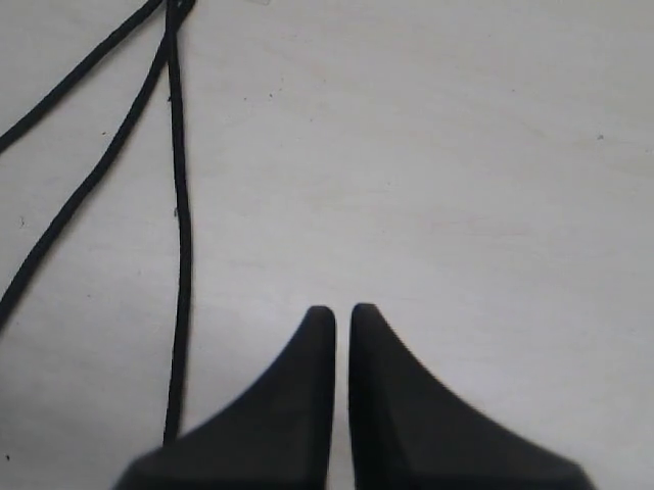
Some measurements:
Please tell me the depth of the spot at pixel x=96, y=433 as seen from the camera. 262 mm.
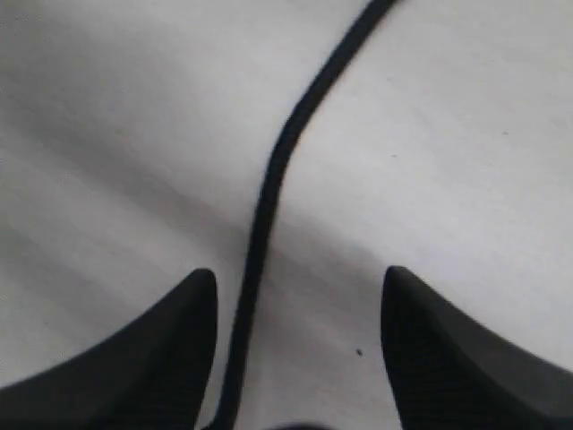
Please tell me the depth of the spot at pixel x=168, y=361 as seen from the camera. 78 mm.
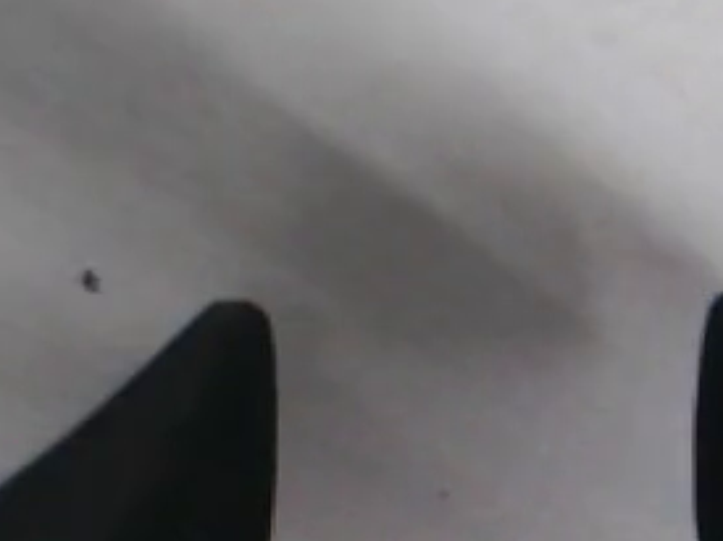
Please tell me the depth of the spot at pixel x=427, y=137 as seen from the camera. 140 mm.
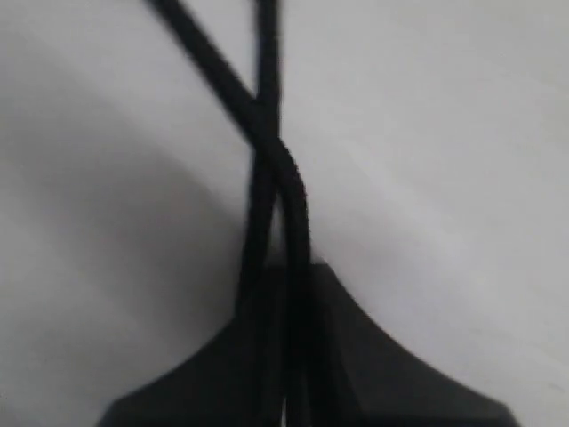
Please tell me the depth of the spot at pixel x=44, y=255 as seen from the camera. 114 mm.
